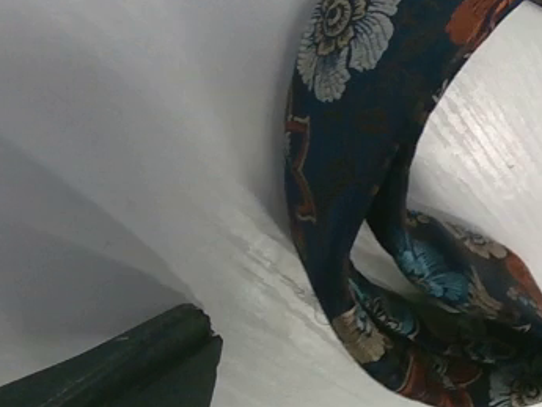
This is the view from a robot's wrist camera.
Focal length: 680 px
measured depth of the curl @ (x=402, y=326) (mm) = 153
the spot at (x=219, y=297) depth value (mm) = 156
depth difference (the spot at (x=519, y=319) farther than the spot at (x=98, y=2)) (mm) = 30
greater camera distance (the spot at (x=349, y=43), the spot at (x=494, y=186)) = spot at (x=494, y=186)
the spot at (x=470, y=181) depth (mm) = 160
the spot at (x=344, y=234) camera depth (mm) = 119
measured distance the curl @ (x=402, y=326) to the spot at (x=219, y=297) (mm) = 42
